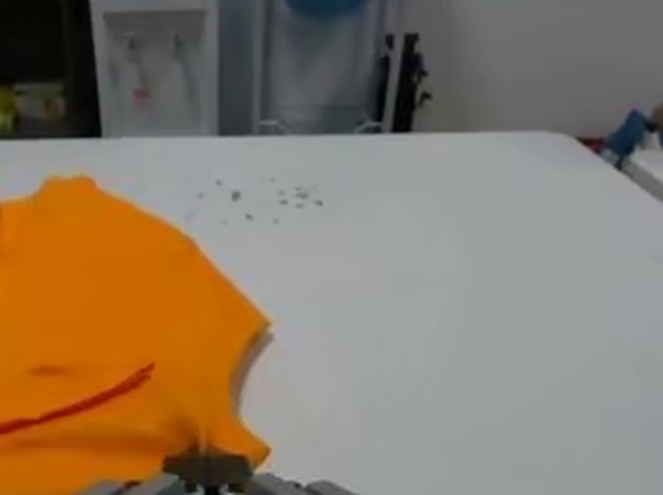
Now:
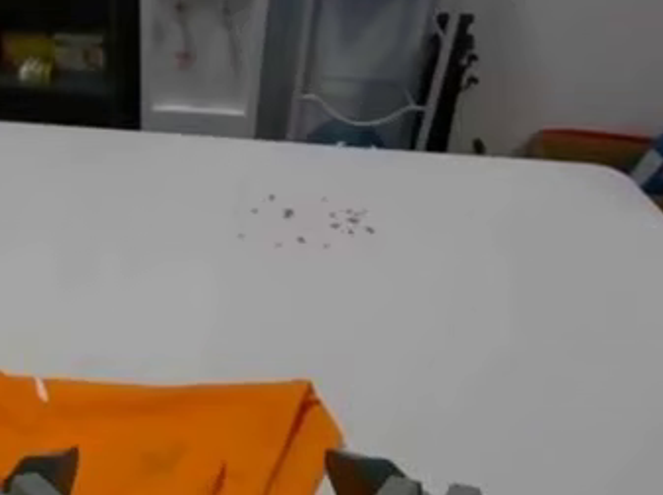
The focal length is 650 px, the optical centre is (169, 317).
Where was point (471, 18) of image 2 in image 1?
[416, 37]
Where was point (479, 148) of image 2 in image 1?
hidden
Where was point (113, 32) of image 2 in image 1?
[70, 77]
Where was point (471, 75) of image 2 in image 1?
[423, 91]
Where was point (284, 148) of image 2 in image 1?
[233, 141]
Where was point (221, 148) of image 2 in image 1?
[169, 146]
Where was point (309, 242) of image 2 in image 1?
[259, 219]
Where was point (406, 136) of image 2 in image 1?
hidden
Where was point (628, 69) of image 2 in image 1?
[572, 74]
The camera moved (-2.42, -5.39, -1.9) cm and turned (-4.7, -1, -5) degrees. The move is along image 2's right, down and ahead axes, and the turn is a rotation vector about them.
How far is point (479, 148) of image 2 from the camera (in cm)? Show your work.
Same point in image 1: hidden, so can't triangulate
Estimated depth ≈ 177.9 cm
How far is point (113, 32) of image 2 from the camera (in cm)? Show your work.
Same point in image 1: (70, 77)
Lens distortion: small
Corrected for the turn = (70, 77) rotated by (4.7, 1, 5) degrees = (103, 7)
Shift in y = 7 - 32 = -25 px
Pixels from centre = 7 - 317 = -310 px
Depth = (focal length × move down - pixels from centre × move ahead) / shift = (650 × (-5.39) - (-310) × (-1.9)) / (-25) = (-3503.5 - 589) / (-25) = -4092.5 / (-25) = 163.7 cm
